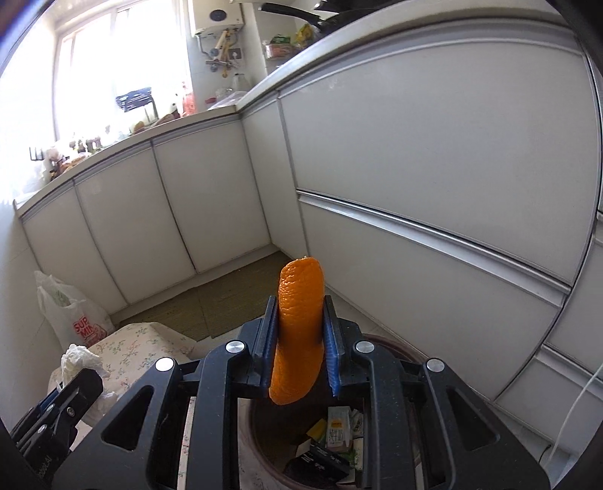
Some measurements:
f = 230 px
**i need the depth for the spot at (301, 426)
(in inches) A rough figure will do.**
The depth is 16 inches.

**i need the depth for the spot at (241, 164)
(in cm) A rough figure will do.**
96 centimetres, roughly.

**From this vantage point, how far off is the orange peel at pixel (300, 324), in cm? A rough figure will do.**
Looks like 10 centimetres.

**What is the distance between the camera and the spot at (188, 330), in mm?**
The camera is 807 millimetres from the spot at (188, 330).

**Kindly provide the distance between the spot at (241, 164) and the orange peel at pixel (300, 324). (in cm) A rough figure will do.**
About 99 centimetres.

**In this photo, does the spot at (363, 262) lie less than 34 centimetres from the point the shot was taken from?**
no

